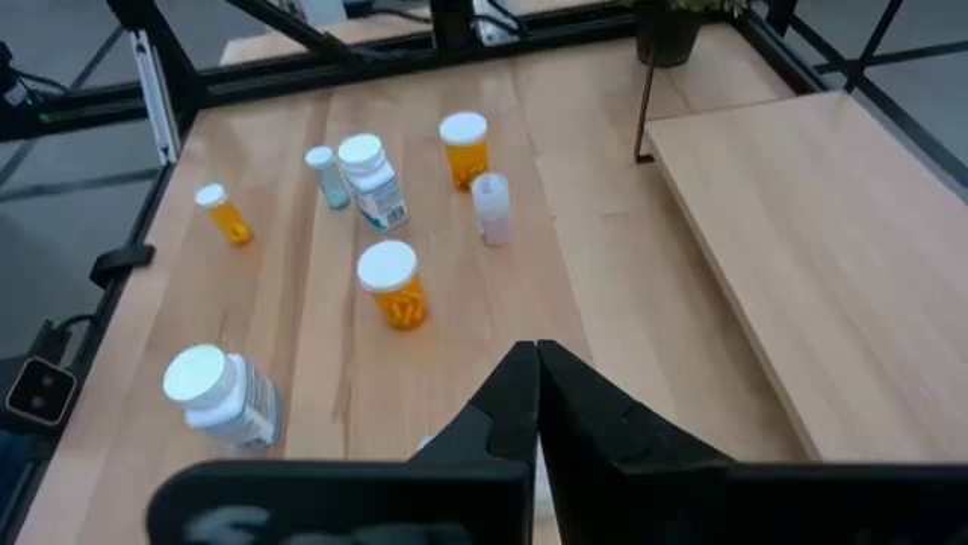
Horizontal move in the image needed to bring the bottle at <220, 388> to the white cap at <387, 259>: right.
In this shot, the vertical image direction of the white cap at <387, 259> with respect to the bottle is up.
